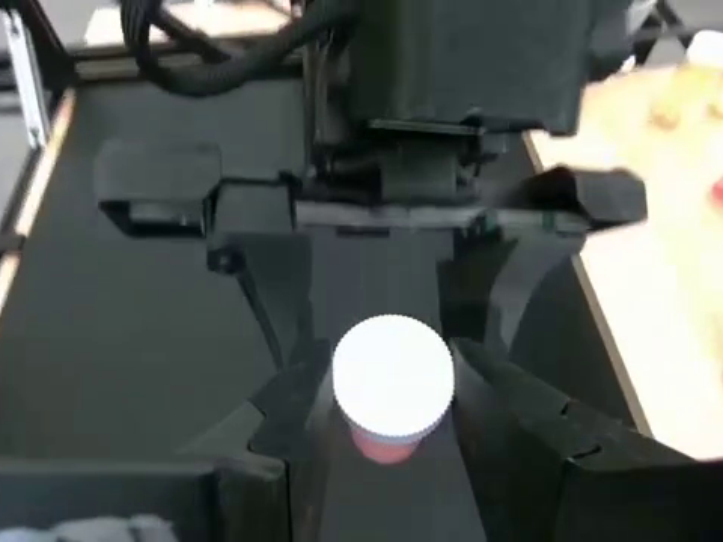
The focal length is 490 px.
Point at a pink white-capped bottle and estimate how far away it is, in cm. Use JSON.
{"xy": [387, 390], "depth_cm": 10.3}
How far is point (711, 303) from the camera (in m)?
0.297
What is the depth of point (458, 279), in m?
0.196
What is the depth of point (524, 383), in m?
0.080
